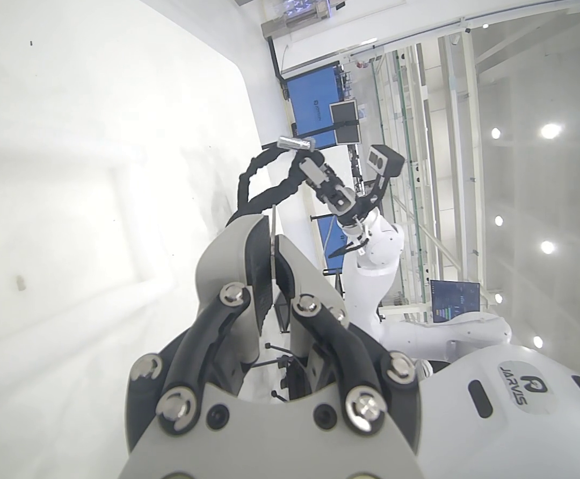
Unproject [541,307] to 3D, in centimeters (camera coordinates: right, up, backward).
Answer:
(420.1, -113.4, -425.4)

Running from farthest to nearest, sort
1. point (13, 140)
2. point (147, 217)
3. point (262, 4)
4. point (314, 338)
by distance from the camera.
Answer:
point (262, 4) → point (147, 217) → point (13, 140) → point (314, 338)

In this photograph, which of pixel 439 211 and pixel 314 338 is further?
pixel 439 211

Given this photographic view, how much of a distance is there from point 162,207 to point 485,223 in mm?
6095

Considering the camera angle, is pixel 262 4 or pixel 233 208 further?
pixel 262 4

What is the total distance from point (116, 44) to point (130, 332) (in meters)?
0.349

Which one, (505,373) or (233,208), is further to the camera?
(233,208)

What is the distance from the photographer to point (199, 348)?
7.3 centimetres

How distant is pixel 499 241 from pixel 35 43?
6.207 m

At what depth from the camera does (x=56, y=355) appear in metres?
0.182

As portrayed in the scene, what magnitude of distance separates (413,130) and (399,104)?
1.945 ft

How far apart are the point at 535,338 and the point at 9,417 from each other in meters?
6.359

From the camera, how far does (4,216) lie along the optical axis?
15.6cm

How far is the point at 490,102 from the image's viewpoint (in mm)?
4340

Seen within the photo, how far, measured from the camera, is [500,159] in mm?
4455

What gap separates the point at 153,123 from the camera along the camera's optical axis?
1.127 feet

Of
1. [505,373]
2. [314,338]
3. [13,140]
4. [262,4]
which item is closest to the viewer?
[314,338]

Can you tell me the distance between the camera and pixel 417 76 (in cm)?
480.6

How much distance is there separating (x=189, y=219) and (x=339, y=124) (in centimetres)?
242.8

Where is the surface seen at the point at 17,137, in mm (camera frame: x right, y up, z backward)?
(-204, 76, -166)

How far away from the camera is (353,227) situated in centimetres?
48.8

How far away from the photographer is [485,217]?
16.264 feet

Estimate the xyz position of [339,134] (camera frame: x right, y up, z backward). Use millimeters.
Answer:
(502, 1060, -2592)
